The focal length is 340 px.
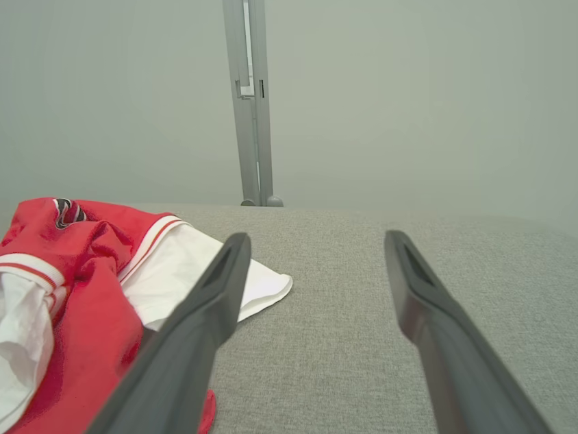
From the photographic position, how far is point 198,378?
6.8 centimetres

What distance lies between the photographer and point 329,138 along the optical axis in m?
0.73

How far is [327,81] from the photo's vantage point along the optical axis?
0.68m

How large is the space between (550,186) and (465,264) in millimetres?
558

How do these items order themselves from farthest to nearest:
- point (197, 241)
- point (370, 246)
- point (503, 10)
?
1. point (503, 10)
2. point (370, 246)
3. point (197, 241)

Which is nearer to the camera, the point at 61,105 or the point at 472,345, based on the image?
the point at 472,345

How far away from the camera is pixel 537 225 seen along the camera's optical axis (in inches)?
17.62

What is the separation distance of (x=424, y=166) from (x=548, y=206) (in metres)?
0.31

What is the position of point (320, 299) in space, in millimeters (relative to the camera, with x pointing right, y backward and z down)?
(27, -295, 72)

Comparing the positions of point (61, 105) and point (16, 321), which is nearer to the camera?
point (16, 321)

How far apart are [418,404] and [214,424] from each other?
0.13 m

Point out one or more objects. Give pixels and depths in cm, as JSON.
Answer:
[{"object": "shirt", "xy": [38, 312], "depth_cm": 20.1}]

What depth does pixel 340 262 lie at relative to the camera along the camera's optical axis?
1.134 ft

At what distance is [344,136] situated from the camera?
2.377ft

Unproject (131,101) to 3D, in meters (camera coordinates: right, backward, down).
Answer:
(-0.338, -0.730, -0.248)

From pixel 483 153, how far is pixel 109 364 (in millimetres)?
764

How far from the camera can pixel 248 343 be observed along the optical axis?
0.831 feet

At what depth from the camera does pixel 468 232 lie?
1.349ft
